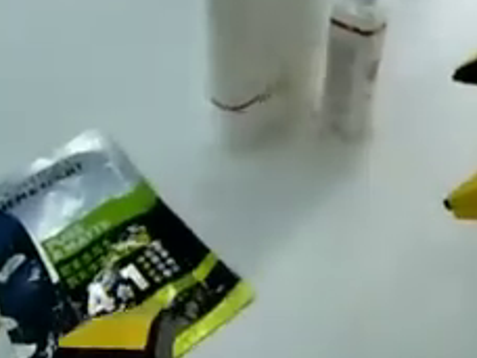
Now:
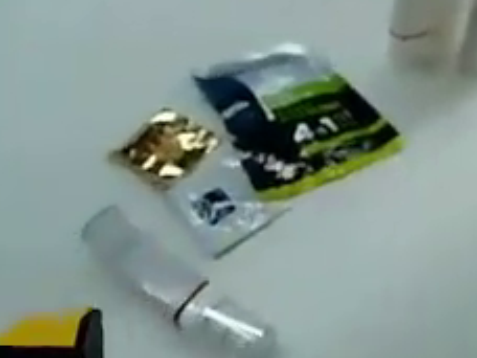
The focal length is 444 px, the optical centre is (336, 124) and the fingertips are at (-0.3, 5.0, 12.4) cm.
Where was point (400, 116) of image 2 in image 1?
[240, 240]
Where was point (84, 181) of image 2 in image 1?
out of view
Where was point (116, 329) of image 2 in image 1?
out of view
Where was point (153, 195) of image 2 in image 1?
out of view
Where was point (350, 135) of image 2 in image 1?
[166, 292]
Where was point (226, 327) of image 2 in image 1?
out of view
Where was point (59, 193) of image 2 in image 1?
out of view
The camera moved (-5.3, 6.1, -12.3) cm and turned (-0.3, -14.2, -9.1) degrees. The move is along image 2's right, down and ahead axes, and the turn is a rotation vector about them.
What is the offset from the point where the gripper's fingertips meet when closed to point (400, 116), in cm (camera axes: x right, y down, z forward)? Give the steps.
Match in image 1: (240, 240)
Lens distortion: small
With the camera's turn undone = (240, 240) rotated by (0.3, 14.2, 9.1) degrees = (335, 227)
Parallax in y = 227 − 116 = 111 px
Pixels from centre = 227 − 124 = 103 px
Depth = (focal length × move down − pixels from centre × move ahead) ÷ parallax = (444 × 6.1 − 103 × (-12.3)) ÷ 111 = (2708.4 − (-1266.9)) ÷ 111 = 3975.3 ÷ 111 = 35.8 cm
Right of the camera = (x − centre x) × depth ÷ focal length = (400 − 336) × 35.8 ÷ 444 = 5.2 cm
Down from the camera = (y − centre y) × depth ÷ focal length = (116 − 124) × 35.8 ÷ 444 = -0.6 cm
Offset = (right, down, depth) − fingertips = (5.2, -0.6, 35.8) − (-0.3, 5.0, 12.4) = (5.5, -5.6, 23.4) cm
Between the fingers? no
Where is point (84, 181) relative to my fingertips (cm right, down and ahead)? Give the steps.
Match in image 1: out of view, so can't triangulate
Estimated depth ≈ 27.2 cm
Right of the camera ≈ -17.6 cm
Down from the camera ≈ 3.9 cm
Offset = (right, down, depth) − fingertips = (-17.6, 3.9, 27.2) − (-0.3, 5.0, 12.4) = (-17.3, -1.1, 14.8) cm
Between the fingers? no
